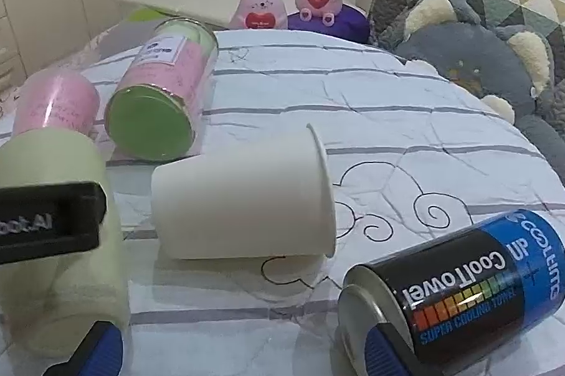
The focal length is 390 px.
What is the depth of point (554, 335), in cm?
17.2
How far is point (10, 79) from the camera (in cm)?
155.6
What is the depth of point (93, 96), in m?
0.278
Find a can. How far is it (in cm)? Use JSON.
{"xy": [458, 295], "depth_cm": 13.3}
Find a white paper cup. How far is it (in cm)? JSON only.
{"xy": [253, 199], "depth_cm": 18.3}
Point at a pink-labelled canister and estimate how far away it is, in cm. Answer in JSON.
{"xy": [156, 104], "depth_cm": 24.1}
